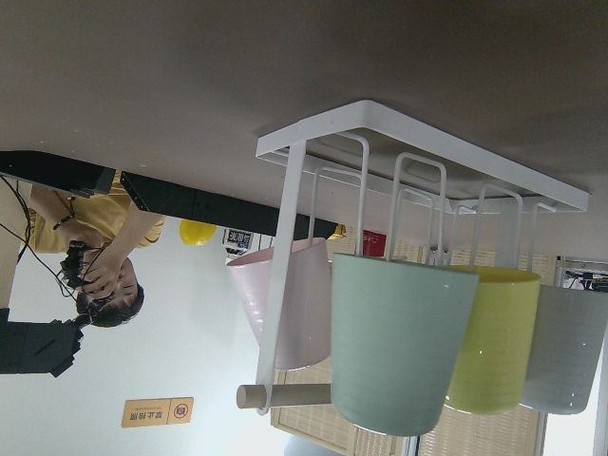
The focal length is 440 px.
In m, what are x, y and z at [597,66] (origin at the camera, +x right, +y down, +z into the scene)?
(0.107, -0.060, 0.161)

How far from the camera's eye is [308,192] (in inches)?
20.76

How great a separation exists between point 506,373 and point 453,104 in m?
0.157

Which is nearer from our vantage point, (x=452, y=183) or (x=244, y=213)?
(x=452, y=183)

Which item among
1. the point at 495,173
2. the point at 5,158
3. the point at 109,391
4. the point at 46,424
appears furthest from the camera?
the point at 109,391

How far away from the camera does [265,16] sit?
163 mm

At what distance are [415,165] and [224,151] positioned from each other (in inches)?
6.46

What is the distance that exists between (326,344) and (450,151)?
155 millimetres

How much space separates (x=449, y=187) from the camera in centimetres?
39.3

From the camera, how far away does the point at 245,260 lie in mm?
343

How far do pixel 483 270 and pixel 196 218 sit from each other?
1.495ft

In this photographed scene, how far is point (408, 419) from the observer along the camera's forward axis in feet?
0.680

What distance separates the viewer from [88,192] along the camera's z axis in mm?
622

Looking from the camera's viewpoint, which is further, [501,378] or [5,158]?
[5,158]

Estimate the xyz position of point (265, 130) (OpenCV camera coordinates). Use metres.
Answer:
(-0.027, -0.069, 0.306)

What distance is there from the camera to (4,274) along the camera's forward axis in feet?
3.330

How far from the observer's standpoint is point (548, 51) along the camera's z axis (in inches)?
6.16

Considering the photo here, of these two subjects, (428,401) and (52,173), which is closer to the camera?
(428,401)

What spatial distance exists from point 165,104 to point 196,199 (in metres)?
0.380

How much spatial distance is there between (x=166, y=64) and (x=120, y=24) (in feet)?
0.119

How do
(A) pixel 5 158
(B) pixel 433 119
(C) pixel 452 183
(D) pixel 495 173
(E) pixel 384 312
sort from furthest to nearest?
(A) pixel 5 158
(C) pixel 452 183
(D) pixel 495 173
(B) pixel 433 119
(E) pixel 384 312

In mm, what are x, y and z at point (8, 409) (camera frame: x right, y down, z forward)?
(-1408, 852, 2083)

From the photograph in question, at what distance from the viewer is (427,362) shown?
20.5 cm
